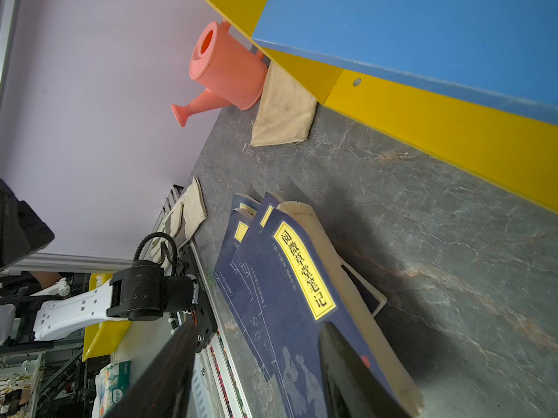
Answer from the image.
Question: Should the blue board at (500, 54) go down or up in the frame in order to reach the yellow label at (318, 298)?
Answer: Down

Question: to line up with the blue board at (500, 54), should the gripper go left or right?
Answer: Right

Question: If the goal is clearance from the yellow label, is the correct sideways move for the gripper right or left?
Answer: Left

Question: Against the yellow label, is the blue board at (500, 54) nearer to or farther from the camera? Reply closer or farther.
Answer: Closer

